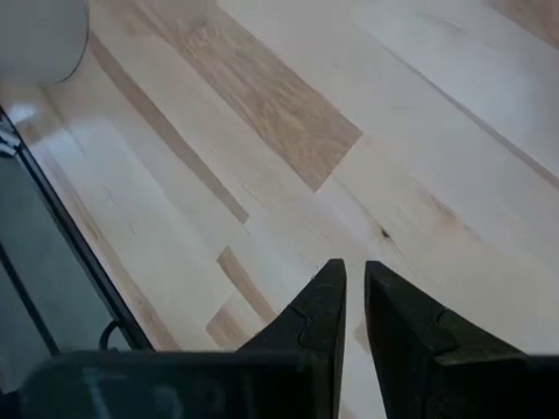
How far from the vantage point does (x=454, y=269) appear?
187 millimetres

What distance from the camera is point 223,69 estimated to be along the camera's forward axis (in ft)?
0.900

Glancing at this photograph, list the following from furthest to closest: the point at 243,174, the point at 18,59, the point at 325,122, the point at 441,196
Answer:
1. the point at 18,59
2. the point at 243,174
3. the point at 325,122
4. the point at 441,196

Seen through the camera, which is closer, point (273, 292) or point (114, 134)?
point (273, 292)

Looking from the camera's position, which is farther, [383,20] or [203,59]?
[203,59]

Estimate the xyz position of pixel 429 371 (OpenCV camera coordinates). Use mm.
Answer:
(24, 26, 57)

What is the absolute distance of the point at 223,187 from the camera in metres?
0.273

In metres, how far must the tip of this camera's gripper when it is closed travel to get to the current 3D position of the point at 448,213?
0.106

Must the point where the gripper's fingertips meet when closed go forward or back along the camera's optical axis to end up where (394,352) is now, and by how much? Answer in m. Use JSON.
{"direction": "back", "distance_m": 0.033}

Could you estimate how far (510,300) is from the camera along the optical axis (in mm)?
172

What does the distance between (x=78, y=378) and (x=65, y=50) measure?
39.7cm

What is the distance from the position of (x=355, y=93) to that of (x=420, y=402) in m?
0.187

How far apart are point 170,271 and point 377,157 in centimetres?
18.3

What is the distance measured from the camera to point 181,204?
29.6 cm

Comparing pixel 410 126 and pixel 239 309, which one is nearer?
pixel 410 126

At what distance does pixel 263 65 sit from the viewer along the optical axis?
10.03 inches

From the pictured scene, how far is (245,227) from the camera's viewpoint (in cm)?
26.2

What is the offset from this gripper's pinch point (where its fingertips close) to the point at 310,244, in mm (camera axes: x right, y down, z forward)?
(-3, 2, 127)

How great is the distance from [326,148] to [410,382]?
0.176m

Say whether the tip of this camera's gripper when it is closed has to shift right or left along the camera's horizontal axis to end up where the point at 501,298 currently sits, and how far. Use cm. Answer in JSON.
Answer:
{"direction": "right", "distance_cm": 8.6}

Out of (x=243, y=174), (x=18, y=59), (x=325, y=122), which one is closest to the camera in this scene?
(x=325, y=122)

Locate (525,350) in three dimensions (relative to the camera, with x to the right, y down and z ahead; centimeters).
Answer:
(11.8, 6.8, 16.9)

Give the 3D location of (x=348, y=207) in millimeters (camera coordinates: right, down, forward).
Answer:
(41, -1, 220)

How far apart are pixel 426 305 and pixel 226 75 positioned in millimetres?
239

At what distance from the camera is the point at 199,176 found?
0.937ft

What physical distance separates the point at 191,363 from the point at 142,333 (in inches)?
12.27

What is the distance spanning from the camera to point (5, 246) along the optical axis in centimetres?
211.2
